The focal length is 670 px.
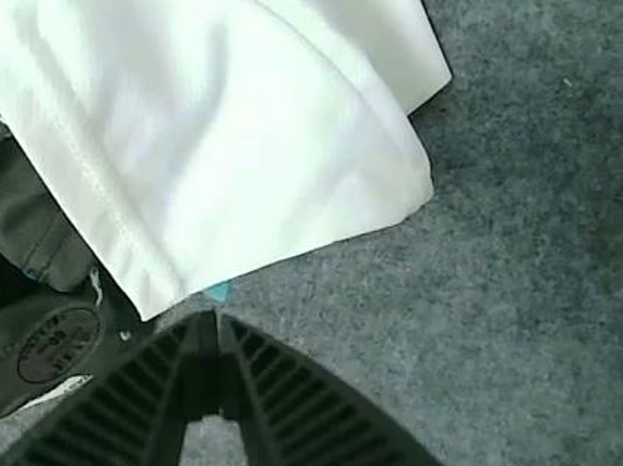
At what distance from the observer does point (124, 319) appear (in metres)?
0.234

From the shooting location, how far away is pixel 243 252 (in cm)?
21.3

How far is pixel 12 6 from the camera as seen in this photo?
0.516ft

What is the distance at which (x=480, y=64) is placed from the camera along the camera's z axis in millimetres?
251

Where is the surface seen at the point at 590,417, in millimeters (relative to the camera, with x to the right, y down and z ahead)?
(101, 67, 257)

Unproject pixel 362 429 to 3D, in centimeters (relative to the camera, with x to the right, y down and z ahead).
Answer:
(0.7, 2.8, 9.8)

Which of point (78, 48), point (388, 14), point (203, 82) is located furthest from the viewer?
point (388, 14)

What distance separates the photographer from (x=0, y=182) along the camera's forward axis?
0.179 metres

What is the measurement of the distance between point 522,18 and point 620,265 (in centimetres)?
9.6

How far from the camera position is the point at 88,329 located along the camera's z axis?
22.6 centimetres

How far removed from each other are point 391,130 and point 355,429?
118 millimetres

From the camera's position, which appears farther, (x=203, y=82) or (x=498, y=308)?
(x=498, y=308)

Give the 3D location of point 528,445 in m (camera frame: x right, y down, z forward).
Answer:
(0.079, 0.078, 0.258)

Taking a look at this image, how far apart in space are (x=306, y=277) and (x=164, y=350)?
14.2 cm

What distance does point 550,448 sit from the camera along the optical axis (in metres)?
0.258

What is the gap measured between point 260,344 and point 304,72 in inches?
3.74

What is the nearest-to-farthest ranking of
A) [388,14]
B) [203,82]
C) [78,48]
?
[78,48] < [203,82] < [388,14]

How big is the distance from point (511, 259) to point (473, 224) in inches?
0.75

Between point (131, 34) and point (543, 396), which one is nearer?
point (131, 34)

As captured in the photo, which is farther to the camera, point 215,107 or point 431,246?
point 431,246

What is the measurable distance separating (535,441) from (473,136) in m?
0.115

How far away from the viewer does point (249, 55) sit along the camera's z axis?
0.185m

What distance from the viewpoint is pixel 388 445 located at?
94 mm
